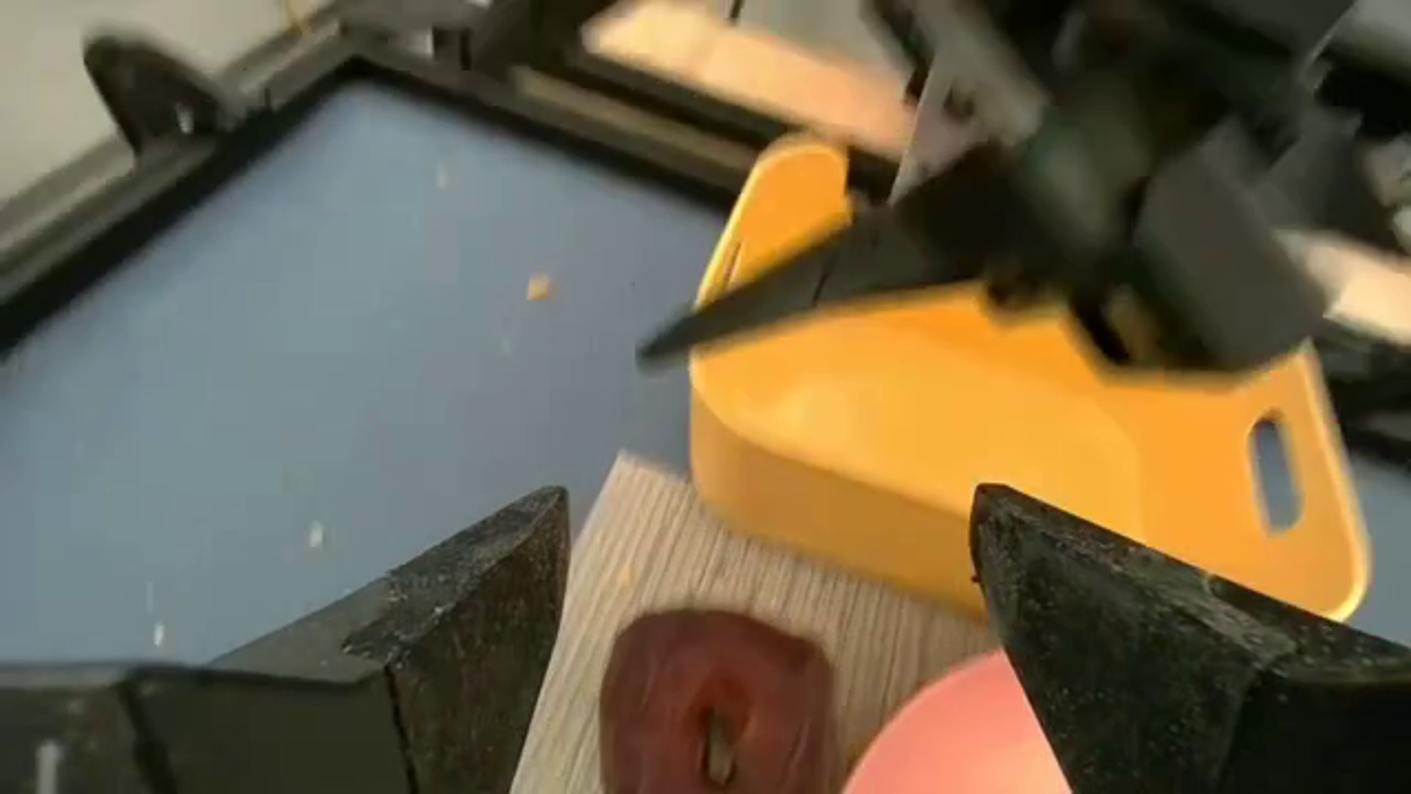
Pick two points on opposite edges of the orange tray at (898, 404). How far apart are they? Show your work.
True size ≈ 20.3 cm
Edges: (694, 444), (1344, 456)
Size in pixels = √((1344 - 694)² + (456 - 444)²) = 650 px
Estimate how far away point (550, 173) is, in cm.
34.9
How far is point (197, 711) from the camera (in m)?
0.04
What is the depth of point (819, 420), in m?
0.29
